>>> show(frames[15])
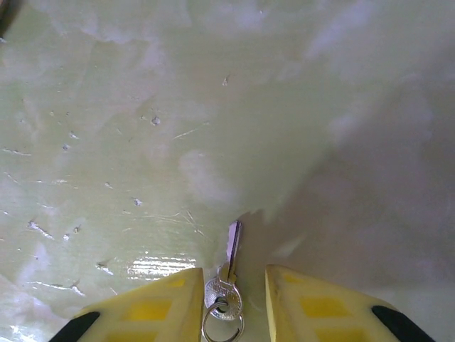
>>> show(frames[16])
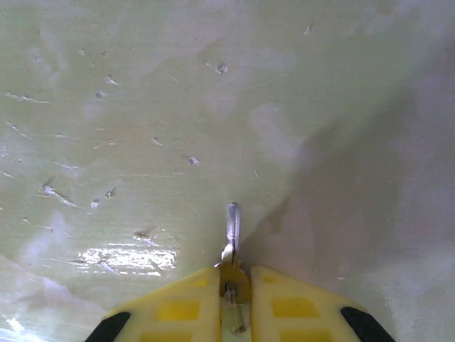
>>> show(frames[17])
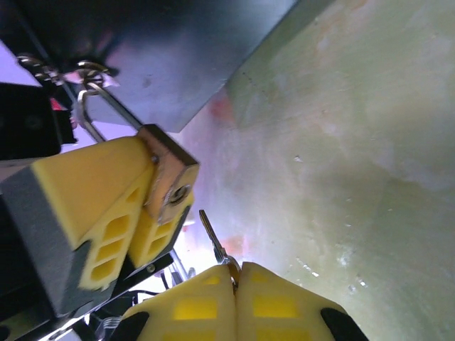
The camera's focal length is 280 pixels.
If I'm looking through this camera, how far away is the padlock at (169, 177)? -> 97 millimeters
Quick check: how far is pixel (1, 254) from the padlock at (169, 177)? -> 85 millimeters
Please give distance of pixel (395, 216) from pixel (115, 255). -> 100 millimeters
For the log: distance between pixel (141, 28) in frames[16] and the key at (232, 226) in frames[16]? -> 73 millimeters
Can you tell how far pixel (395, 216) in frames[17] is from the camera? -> 80 millimeters
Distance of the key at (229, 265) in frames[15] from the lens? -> 98 millimeters
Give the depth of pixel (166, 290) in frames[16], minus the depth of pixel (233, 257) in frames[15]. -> -23 millimeters
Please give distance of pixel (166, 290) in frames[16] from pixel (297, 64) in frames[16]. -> 78 millimeters
